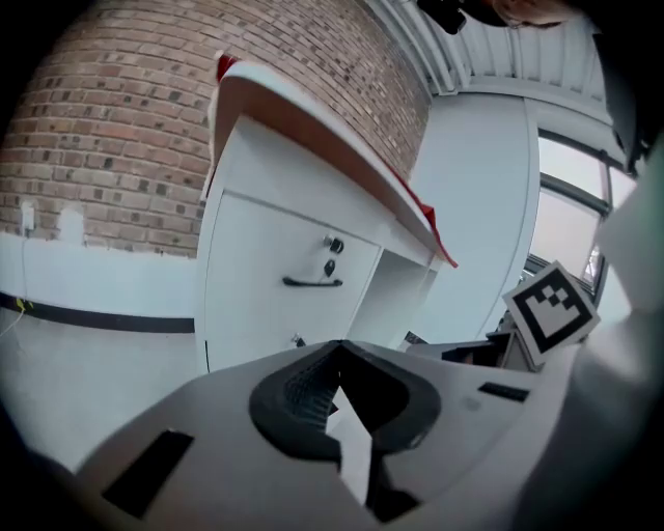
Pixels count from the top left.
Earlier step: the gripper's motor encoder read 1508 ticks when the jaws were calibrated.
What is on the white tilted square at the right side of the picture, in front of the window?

A black-and-white fiducial marker

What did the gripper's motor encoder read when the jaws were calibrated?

1508 ticks

Can you tell me whether the surface at x=469, y=246 or the black bar handle at x=313, y=283 is closer to the camera?

the black bar handle at x=313, y=283

Judging by depth only, is the surface at x=395, y=258 nearer to the viewer than the surface at x=452, y=138? Answer yes or no.

yes

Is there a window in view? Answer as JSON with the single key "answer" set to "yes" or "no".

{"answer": "yes"}

Find the distance between the surface at x=205, y=330 and the camera.

6.1 inches

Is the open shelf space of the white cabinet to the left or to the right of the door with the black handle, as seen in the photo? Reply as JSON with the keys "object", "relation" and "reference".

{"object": "open shelf space", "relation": "right of", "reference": "door with the black handle"}

